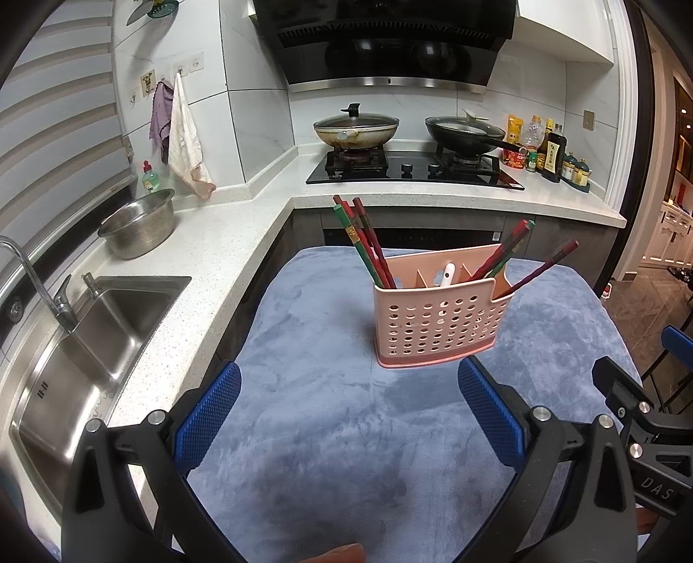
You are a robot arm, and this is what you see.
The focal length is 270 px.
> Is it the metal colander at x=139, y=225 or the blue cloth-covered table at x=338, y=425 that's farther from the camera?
The metal colander.
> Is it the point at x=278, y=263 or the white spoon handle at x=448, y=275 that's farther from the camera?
The point at x=278, y=263.
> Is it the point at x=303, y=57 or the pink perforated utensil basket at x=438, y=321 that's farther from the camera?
The point at x=303, y=57.
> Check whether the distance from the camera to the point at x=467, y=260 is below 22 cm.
No.
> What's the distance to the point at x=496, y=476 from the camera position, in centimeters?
21.0 cm.
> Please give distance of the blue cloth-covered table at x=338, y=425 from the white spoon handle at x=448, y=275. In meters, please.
0.235 m.
